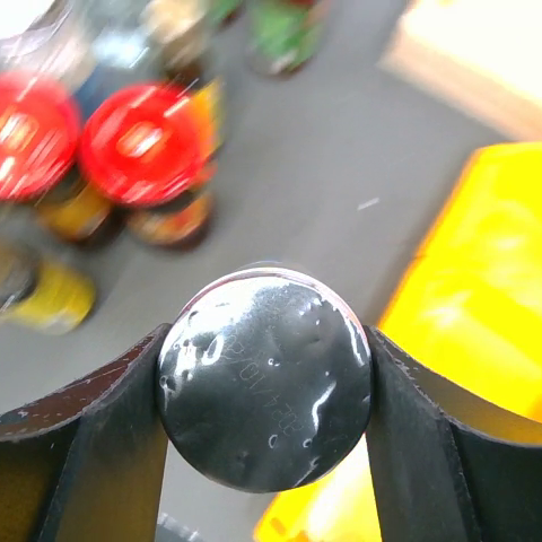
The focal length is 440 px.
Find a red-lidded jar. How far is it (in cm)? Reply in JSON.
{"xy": [141, 146], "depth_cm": 24.2}
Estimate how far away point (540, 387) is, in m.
0.361
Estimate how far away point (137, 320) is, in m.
0.353
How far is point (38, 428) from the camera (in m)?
0.066
